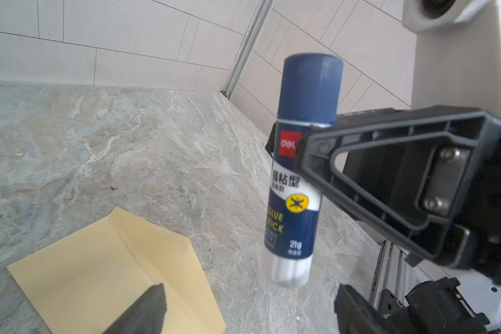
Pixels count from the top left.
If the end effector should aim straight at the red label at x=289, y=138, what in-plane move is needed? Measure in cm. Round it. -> right by 2; up by 5
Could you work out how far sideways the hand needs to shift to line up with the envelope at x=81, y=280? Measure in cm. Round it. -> left by 19
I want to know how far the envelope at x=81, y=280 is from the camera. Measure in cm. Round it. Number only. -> 26
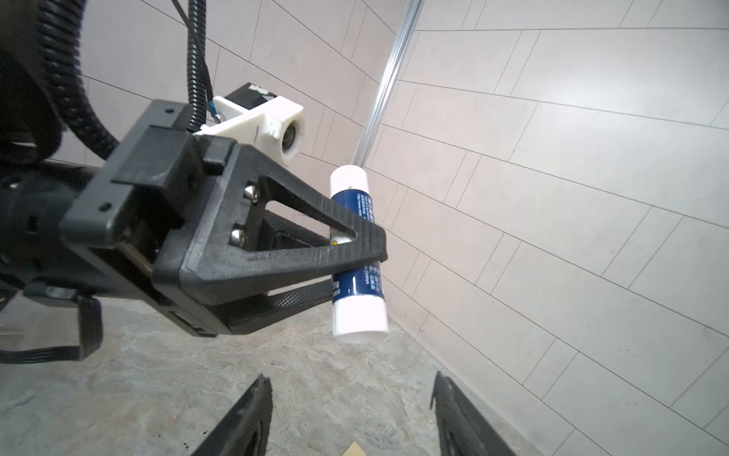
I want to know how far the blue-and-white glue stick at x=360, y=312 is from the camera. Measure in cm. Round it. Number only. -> 11
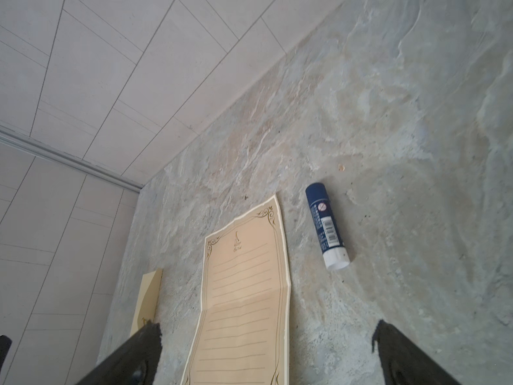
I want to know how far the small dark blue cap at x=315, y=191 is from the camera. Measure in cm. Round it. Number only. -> 27
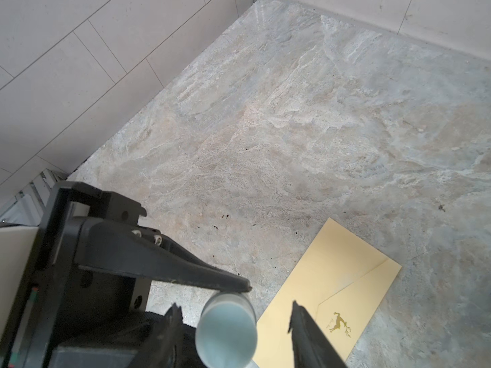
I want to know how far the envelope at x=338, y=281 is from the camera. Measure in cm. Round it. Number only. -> 32
